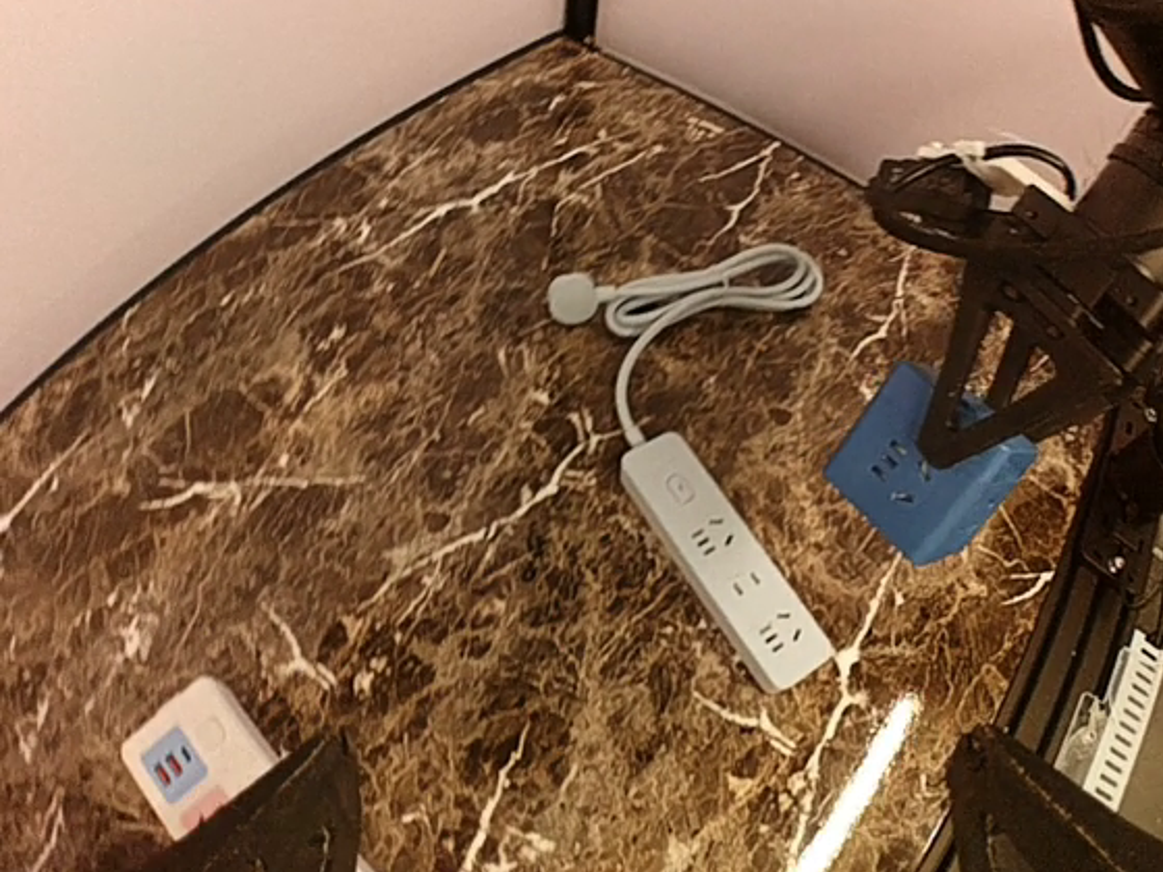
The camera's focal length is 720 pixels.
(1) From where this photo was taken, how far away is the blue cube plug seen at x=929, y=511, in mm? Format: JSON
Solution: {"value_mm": 256}
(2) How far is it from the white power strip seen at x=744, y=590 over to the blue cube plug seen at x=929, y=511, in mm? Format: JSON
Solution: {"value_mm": 170}
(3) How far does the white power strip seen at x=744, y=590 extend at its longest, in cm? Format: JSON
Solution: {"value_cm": 17.1}
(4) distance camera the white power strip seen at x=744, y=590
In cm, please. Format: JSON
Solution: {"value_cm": 40.4}
